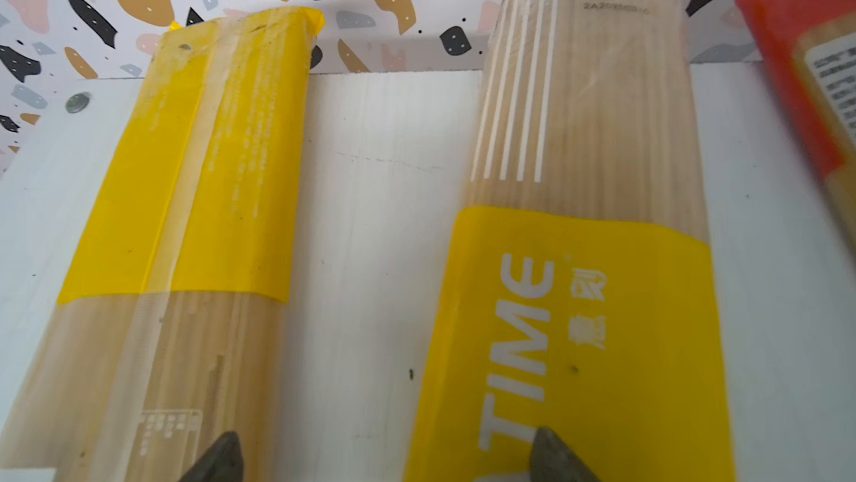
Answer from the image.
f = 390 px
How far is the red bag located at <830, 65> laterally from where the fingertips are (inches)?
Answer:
right 6.6 inches
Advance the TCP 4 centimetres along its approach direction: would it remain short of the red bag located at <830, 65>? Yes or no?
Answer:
yes
